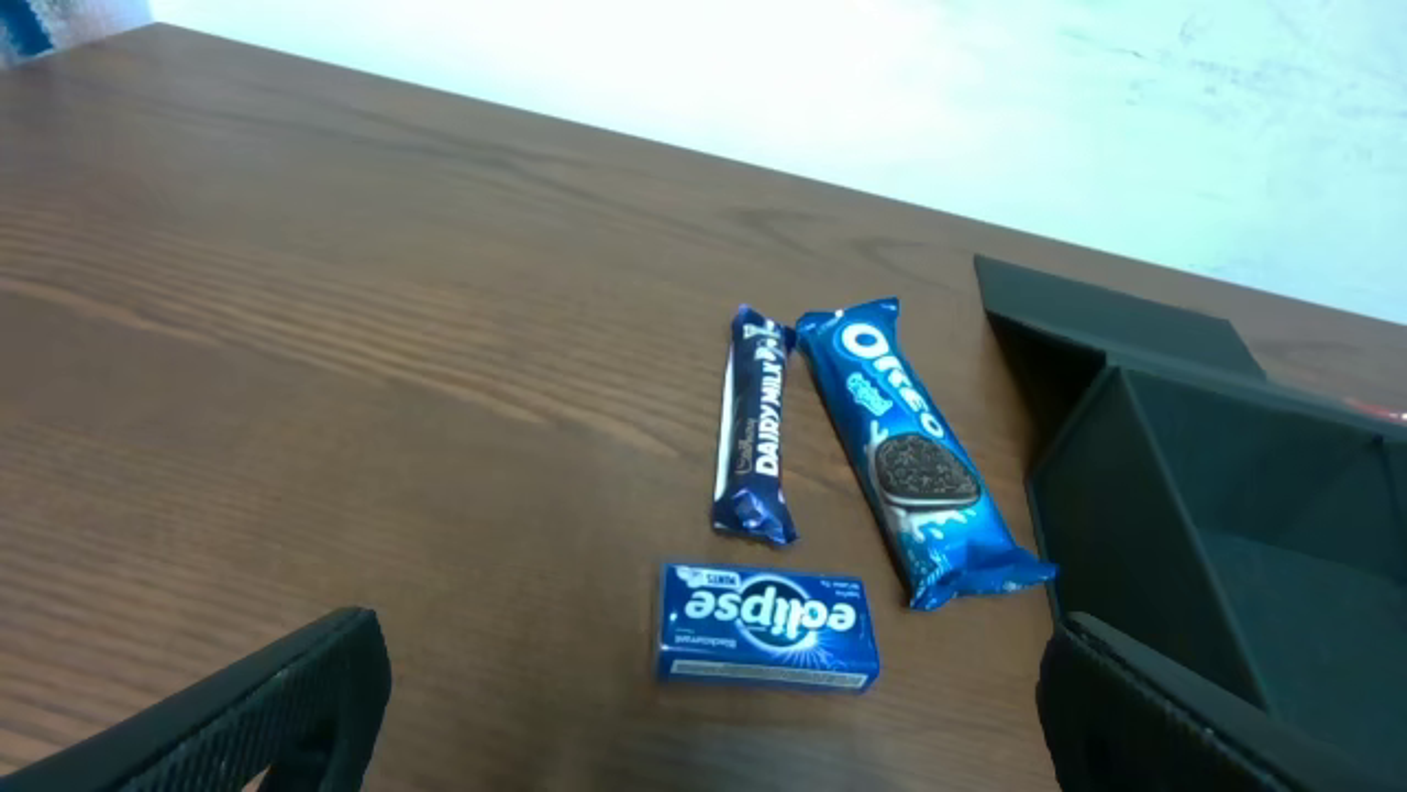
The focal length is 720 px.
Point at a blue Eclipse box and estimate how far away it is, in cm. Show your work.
Pixel: (770, 628)
Edge pixels: (660, 619), (870, 635)
Size in pixels = sqrt((870 - 660)^2 + (635 - 619)^2) = 211 px
Real size: about 7.5 cm
Depth = focal length * real size / size in pixels = 720 * 7.5 / 211 = 25.6 cm
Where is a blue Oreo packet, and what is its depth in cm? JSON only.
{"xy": [959, 559], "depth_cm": 27.0}
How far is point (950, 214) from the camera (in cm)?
59.8
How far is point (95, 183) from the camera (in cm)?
40.4
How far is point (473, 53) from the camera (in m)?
0.582
